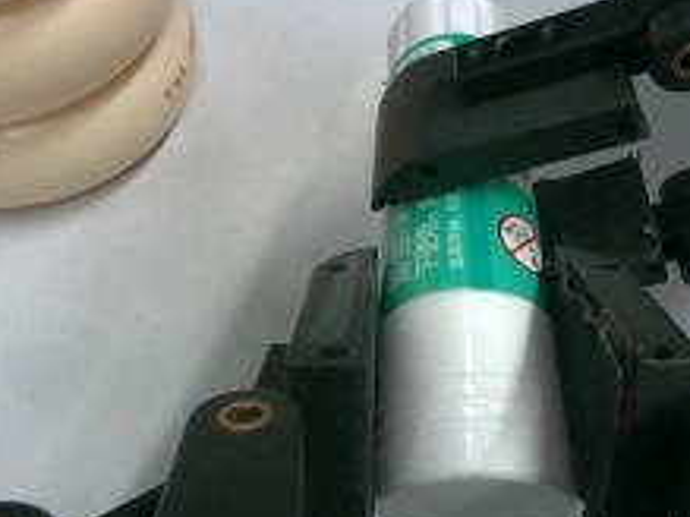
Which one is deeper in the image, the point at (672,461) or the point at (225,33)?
point at (225,33)
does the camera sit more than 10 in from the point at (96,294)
no
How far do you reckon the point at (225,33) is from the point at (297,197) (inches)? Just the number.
2.7
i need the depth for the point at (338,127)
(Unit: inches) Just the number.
8.6
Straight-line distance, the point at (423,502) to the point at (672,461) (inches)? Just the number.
1.0
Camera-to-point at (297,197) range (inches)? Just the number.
8.1
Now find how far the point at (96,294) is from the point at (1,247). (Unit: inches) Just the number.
1.2
